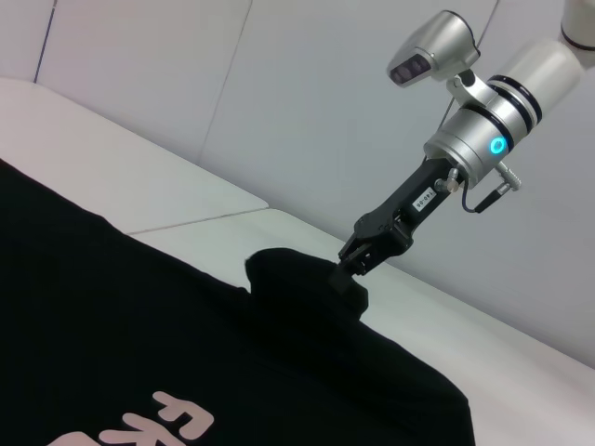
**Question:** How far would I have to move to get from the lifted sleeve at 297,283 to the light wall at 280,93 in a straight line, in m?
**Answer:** 0.468 metres

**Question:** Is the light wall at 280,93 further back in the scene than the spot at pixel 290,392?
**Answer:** yes

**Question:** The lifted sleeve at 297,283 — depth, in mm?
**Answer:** 498 millimetres

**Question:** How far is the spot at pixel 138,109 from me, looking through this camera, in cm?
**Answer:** 99.0 centimetres

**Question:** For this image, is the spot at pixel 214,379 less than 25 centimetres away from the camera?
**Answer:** no

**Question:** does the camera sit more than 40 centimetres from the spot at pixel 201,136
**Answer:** yes

